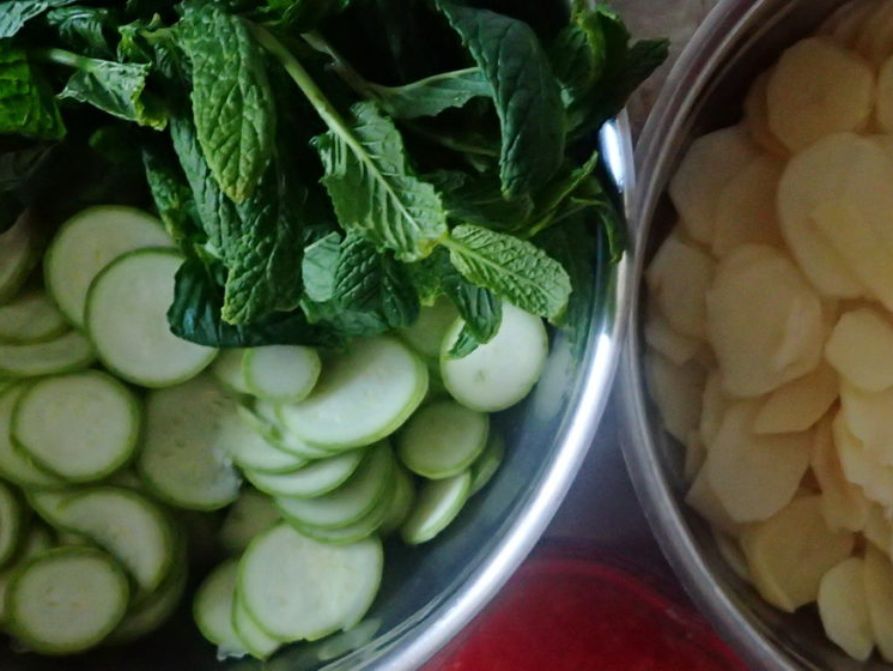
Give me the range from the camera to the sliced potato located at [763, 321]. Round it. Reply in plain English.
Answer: The sliced potato located at [763, 321] sits 47cm from the camera.
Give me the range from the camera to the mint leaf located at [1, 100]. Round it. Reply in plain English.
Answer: The mint leaf located at [1, 100] sits 40cm from the camera.
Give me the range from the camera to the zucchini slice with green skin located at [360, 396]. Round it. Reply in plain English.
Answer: The zucchini slice with green skin located at [360, 396] sits 46cm from the camera.
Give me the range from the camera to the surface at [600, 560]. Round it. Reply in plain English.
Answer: The surface at [600, 560] sits 56cm from the camera.
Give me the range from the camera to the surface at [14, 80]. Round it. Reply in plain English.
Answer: The surface at [14, 80] sits 41cm from the camera.
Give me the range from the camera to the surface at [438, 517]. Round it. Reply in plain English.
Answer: The surface at [438, 517] sits 47cm from the camera.
